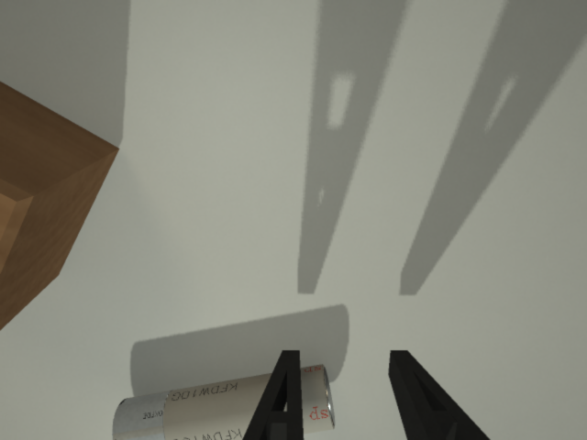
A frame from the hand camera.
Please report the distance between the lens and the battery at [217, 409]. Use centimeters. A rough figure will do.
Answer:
Around 10 cm.
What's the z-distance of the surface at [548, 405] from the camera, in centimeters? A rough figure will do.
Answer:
Around 11 cm.
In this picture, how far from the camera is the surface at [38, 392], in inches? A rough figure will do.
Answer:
Around 4 in.
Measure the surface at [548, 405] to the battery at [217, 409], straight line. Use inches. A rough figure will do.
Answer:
Around 3 in.
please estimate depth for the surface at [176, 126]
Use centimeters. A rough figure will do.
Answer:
Around 9 cm.
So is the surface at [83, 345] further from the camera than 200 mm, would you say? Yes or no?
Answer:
No.
